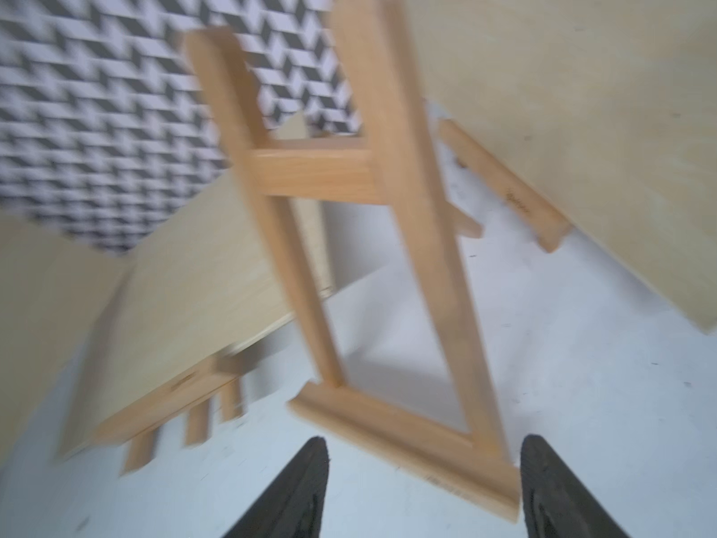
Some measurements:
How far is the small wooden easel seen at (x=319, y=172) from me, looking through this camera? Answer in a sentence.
Measured from the camera, the small wooden easel seen at (x=319, y=172) is 15 cm away.
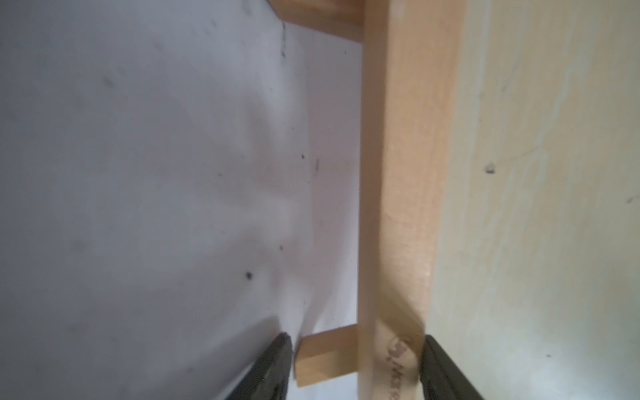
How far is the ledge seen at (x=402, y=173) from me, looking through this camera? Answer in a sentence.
Measured from the camera, the ledge seen at (x=402, y=173) is 7 cm away.
